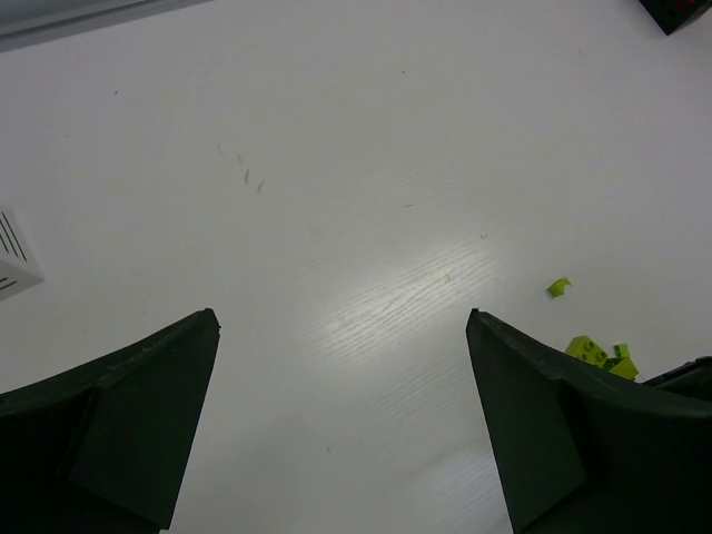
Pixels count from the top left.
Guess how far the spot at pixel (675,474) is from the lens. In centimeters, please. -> approximately 5.6cm
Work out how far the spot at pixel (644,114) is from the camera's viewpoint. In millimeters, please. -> approximately 568mm
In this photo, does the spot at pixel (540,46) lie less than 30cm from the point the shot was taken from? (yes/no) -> no
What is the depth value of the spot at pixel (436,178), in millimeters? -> approximately 482mm
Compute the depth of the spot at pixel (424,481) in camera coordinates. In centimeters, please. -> approximately 39.6cm
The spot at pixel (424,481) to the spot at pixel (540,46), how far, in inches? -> approximately 21.3in
